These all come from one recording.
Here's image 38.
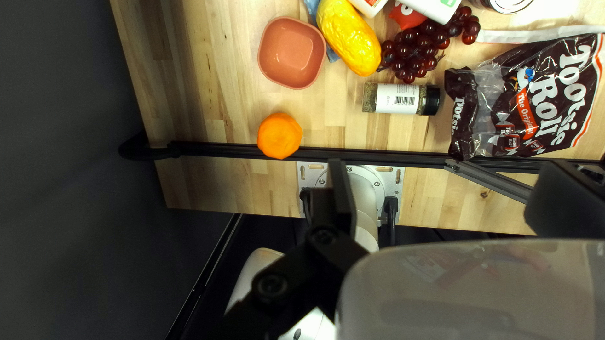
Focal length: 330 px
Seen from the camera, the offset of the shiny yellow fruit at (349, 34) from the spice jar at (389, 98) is 6.1 centimeters left, 7.5 centimeters up and 3.6 centimeters back.
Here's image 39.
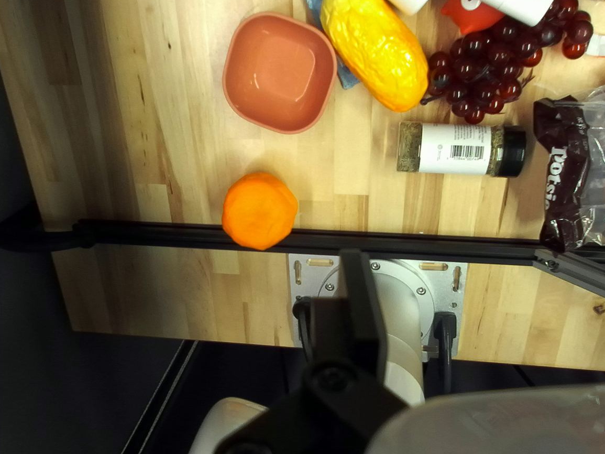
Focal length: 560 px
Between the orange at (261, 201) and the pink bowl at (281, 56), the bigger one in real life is the pink bowl.
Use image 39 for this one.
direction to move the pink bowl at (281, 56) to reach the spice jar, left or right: right
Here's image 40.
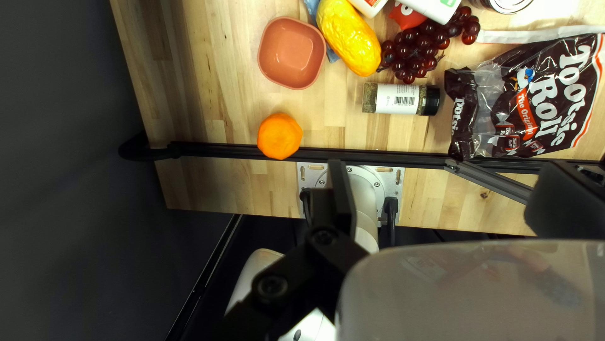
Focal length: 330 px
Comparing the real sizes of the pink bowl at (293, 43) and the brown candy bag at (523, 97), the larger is the brown candy bag.
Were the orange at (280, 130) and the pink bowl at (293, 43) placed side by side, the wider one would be the pink bowl.
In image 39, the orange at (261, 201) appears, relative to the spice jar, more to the left.
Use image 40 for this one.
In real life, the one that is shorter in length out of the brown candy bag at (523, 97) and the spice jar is the spice jar.
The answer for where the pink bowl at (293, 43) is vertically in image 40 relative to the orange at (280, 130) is up.
